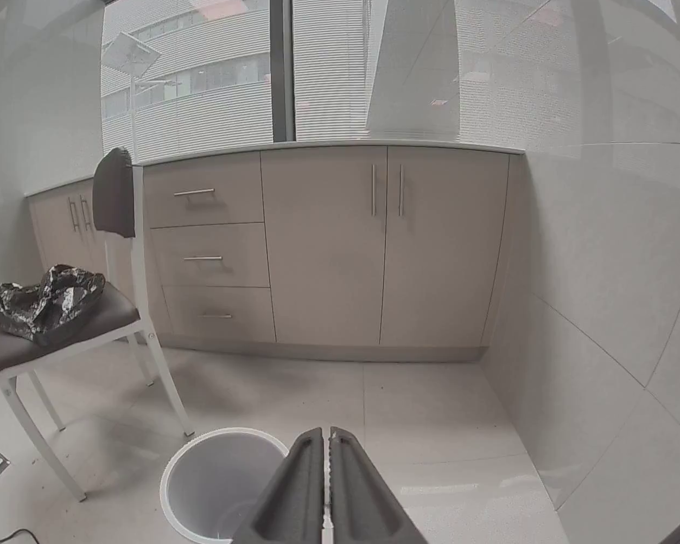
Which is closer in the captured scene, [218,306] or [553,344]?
[553,344]

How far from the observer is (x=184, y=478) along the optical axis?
1.262ft

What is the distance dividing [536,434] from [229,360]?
43.46 inches

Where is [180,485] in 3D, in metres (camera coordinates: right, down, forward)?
(-0.279, 0.379, 0.370)

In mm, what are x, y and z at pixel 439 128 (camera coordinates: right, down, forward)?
(470, -668, 1200)

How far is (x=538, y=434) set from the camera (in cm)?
59.4

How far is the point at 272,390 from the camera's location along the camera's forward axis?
0.916m

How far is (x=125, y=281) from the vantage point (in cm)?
96.0

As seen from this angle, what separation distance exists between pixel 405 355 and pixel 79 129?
2062 mm

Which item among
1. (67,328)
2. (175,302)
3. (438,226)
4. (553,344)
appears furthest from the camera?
(175,302)

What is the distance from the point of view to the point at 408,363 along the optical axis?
106.8 cm

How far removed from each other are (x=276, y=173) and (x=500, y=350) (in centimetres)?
92.7

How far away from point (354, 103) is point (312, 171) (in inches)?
24.72

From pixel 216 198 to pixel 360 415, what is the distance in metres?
0.828

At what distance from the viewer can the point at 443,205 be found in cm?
80.4

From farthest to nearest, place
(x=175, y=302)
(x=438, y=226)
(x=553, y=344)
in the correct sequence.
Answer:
(x=175, y=302) > (x=438, y=226) > (x=553, y=344)

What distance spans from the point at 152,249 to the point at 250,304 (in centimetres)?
43.1

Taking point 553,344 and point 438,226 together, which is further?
point 438,226

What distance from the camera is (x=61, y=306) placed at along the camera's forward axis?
41.7 centimetres

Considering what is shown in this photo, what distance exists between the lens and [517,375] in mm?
744

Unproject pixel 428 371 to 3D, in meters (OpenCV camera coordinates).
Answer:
(0.342, 0.376, 1.013)

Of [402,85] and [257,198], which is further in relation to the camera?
[402,85]

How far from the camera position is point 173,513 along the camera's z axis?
0.296 metres
